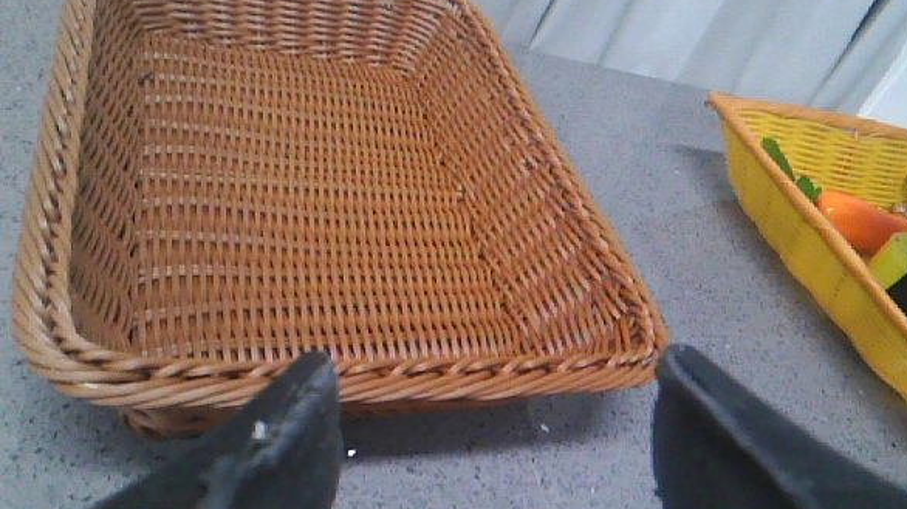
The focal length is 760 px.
<question>Tell me whether the brown wicker basket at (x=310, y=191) sits left of the fingers. Return a boolean.</question>
<answer>true</answer>
<question>Would a 200 mm advance of the TCP along its approach vector fall short of the brown wicker basket? Return a boolean.</question>
<answer>true</answer>
